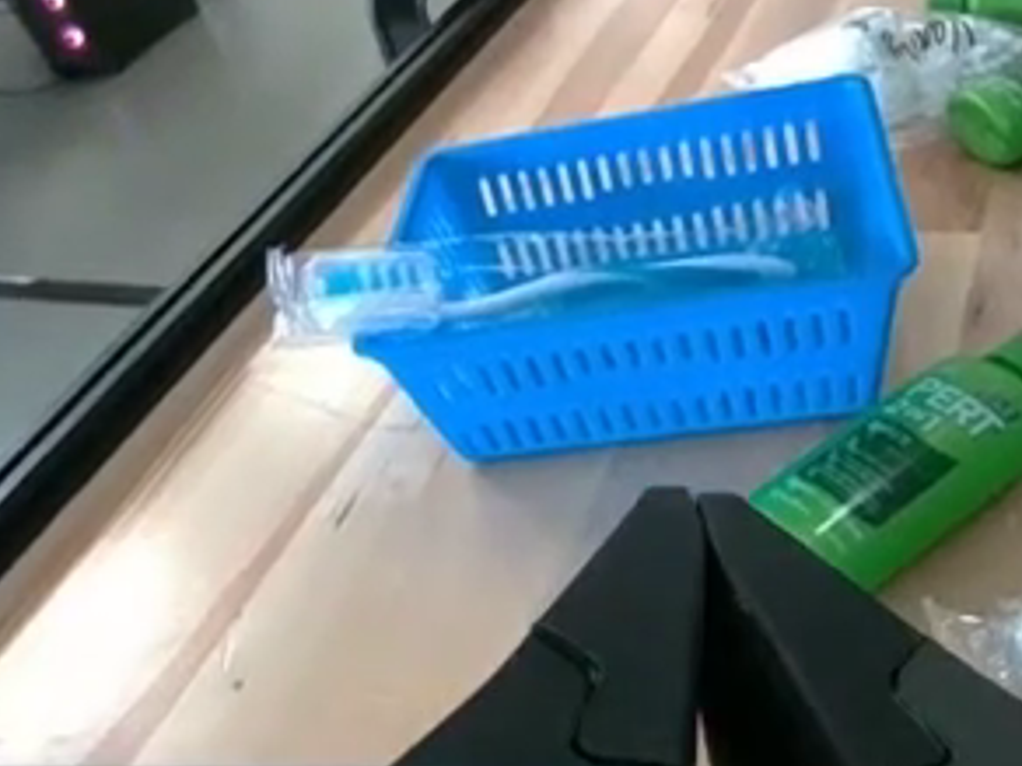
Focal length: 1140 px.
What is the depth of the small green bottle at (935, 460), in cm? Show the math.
Physical size ~ 3.5 cm
Opposite edges: (889, 399), (975, 513)
Size in pixels = sqrt((975 - 889)**2 + (513 - 399)**2) = 143 px
Depth = focal length * physical size / size in pixels = 1140 * 3.5 / 143 = 27.9 cm
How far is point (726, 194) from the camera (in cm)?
38.7
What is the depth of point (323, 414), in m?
0.393
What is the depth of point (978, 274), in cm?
36.3
